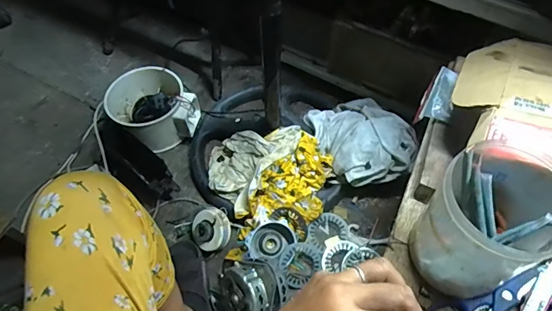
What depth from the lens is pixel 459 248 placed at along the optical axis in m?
0.469

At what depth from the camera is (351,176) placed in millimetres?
923

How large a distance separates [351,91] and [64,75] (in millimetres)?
852

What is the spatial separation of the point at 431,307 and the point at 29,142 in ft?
3.593

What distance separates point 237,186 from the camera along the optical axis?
93.8cm

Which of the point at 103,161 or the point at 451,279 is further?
the point at 103,161

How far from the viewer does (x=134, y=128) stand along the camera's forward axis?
99.2cm

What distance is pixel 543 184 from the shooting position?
17.96 inches

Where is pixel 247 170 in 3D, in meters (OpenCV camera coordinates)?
(-0.068, 0.037, 0.955)

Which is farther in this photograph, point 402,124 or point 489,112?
point 402,124

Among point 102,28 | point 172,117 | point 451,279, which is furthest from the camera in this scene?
point 102,28

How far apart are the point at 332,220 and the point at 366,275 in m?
0.636

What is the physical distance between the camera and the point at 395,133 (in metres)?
0.948

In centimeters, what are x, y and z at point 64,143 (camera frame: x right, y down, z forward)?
(-57.4, -3.2, 109.6)

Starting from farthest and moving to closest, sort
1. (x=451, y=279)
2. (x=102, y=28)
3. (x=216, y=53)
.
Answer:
(x=102, y=28) > (x=216, y=53) > (x=451, y=279)

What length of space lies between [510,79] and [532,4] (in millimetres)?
239

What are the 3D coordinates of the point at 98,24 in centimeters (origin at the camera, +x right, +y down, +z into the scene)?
(-55.3, -40.8, 125.5)

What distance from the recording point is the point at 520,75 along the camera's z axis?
0.569m

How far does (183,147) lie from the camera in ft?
3.508

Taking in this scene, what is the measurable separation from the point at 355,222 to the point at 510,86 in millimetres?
493

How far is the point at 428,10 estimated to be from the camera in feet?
3.070

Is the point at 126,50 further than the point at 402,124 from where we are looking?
Yes

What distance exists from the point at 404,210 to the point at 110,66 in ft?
3.413
